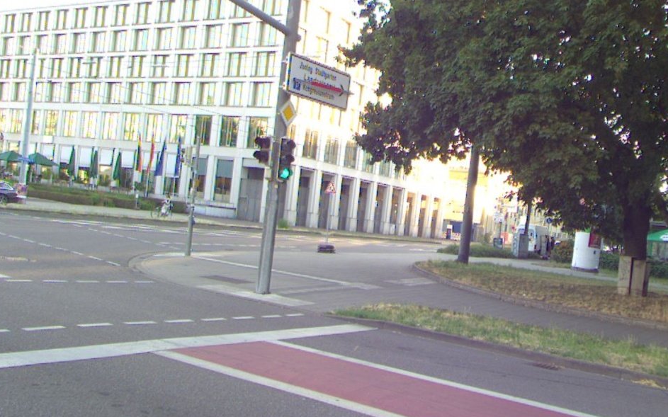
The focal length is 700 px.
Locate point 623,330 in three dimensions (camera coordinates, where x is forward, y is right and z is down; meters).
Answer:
(13.97, 5.99, 2.43)

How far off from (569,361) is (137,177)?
246 feet

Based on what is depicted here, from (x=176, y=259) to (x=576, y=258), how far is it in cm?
2351

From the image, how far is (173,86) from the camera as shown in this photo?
78249 millimetres

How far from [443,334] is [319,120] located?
6513 centimetres

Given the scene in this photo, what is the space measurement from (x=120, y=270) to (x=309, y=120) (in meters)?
57.9

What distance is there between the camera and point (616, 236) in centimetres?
2135

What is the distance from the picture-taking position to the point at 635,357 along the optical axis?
10.4m

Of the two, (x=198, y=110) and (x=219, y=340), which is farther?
(x=198, y=110)

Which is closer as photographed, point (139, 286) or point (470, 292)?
point (139, 286)

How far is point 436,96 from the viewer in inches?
657

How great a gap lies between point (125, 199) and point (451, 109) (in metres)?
53.4

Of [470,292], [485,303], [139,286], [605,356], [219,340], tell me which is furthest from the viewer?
[470,292]

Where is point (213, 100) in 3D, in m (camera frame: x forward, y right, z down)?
(74.68, -12.44, -10.81)

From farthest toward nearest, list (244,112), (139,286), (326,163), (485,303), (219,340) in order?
(326,163), (244,112), (485,303), (139,286), (219,340)

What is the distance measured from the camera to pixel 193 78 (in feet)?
250

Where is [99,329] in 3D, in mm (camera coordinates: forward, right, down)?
(8634, -2825, 1421)

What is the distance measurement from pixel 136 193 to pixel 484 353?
69228mm

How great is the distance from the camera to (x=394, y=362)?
8730 mm

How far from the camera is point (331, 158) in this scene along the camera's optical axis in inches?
3052

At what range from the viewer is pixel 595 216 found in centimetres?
2137

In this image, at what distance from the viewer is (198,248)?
25.2 meters

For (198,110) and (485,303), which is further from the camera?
(198,110)
